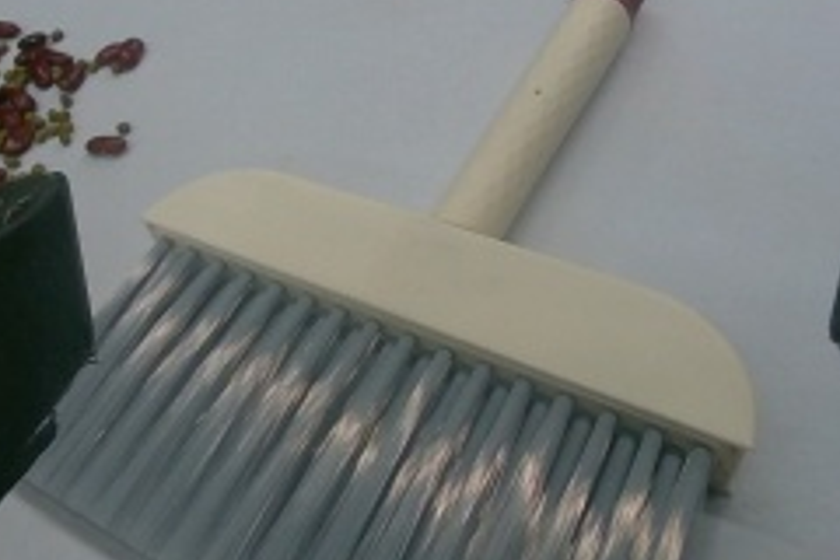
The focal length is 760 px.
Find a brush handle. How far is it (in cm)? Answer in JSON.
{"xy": [502, 173], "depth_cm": 21.5}
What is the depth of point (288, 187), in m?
0.21
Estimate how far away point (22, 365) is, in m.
0.07
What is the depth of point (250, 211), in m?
0.21
